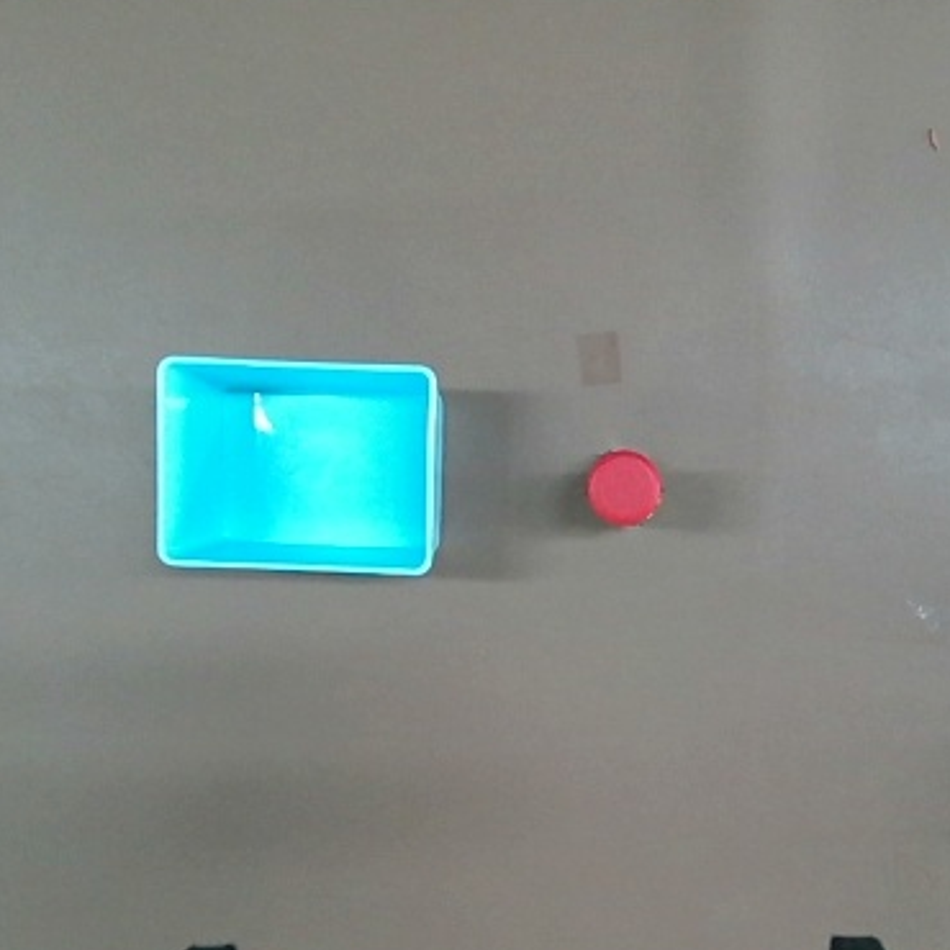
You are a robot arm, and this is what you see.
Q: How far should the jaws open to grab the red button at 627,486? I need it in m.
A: Roughly 0.040 metres.
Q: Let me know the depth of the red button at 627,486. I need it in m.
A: Approximately 0.515 metres.
